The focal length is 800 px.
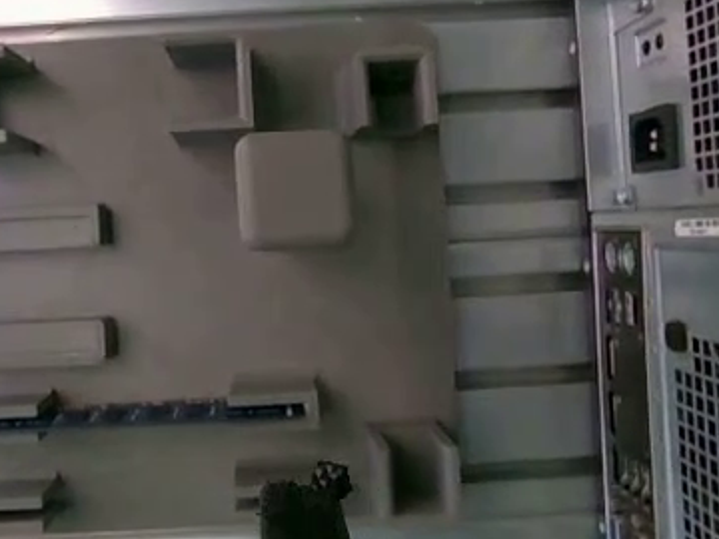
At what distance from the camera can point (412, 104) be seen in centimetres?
32.1

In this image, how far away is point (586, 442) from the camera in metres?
0.358

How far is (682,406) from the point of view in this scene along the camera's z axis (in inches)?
11.19

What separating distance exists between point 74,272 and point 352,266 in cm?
11.7

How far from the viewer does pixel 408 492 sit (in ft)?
1.052

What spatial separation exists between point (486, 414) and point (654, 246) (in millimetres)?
104

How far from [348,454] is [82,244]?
14.1 centimetres

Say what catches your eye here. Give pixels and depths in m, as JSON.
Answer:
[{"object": "grey fixture", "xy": [176, 296], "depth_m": 0.327}]

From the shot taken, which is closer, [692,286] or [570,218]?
[692,286]

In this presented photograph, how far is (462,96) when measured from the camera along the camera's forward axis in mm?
347

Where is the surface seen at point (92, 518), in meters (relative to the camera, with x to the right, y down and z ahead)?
(-0.112, 0.105, 0.329)

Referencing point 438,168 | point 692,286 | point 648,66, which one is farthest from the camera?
point 438,168

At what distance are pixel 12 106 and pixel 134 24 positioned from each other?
0.063m

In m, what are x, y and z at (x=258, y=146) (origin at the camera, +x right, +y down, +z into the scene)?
(-0.025, -0.030, 0.193)

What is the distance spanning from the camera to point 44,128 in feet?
1.040

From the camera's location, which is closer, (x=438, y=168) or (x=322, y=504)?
(x=322, y=504)

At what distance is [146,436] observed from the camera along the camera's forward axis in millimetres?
329

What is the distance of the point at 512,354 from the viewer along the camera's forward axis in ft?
1.160
